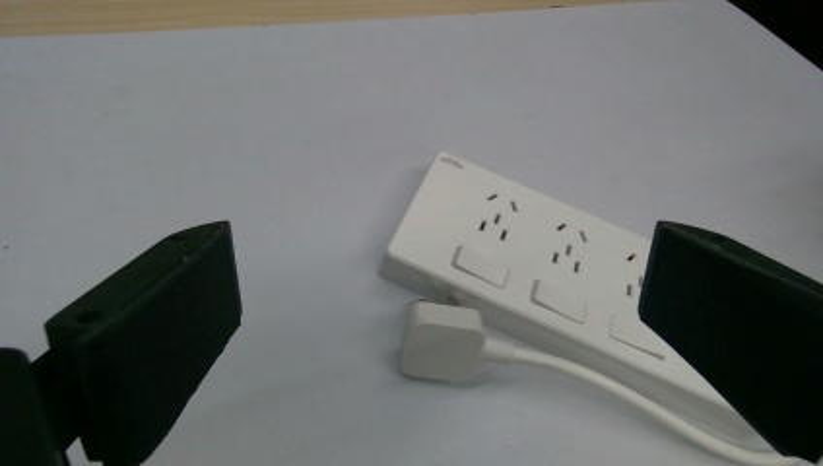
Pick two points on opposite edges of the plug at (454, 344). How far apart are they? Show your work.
Physical size ≈ 5.3 cm
Edge pixels: (403, 337), (513, 353)
Size in the image = √((513 − 403)² + (353 − 337)²) = 111 px
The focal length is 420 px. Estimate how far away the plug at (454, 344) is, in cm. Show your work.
Distance = focal length × physical size ÷ size in the image = 420 × 5.3 ÷ 111 = 20.1 cm
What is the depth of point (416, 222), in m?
0.228
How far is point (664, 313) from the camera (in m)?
0.090
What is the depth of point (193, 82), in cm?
28.6
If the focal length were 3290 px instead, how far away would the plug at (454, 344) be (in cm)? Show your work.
Distance = focal length × physical size ÷ size in the image = 3290 × 5.3 ÷ 111 = 157.1 cm
